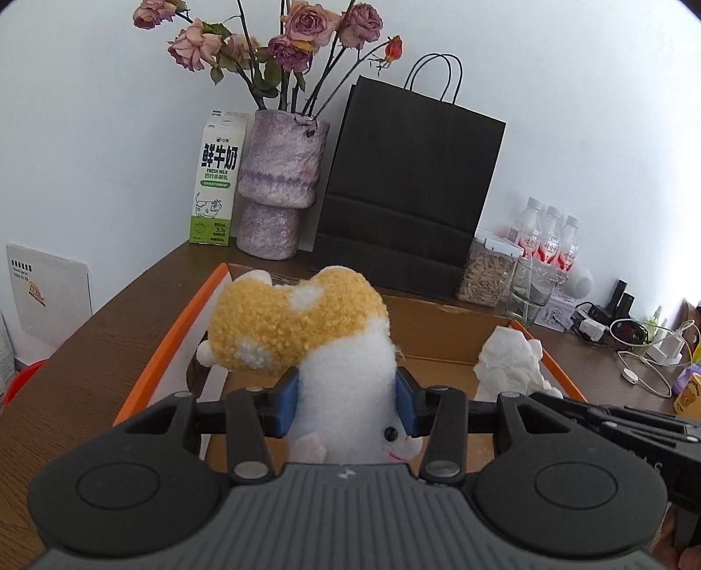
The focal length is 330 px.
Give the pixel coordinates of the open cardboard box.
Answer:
[433,327]

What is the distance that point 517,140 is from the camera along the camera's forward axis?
0.546 metres

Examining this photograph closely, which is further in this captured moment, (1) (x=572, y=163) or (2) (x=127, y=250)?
(2) (x=127, y=250)

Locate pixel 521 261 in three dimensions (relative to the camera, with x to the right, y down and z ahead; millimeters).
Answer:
(318, -59, 540)

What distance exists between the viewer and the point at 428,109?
17.54 inches

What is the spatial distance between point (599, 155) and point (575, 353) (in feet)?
1.541

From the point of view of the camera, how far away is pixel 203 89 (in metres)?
0.497

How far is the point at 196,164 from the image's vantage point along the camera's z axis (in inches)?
22.03

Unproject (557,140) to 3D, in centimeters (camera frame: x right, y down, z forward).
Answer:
(44.8, -32.7, 54.0)

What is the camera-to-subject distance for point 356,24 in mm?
322

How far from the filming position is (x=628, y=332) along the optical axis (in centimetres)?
63.9

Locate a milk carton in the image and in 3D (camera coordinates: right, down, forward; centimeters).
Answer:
(215, 179), at (-21.8, -18.7, 48.5)

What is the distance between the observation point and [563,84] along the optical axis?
48.5cm

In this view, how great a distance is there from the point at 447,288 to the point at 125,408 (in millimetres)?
514

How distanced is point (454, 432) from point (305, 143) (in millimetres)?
469

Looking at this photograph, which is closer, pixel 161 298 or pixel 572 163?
pixel 161 298

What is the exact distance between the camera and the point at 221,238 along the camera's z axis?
20.97 inches

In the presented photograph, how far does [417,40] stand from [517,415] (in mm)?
645

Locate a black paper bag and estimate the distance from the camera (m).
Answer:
(403, 188), 0.489 m

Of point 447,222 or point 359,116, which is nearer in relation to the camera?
point 359,116
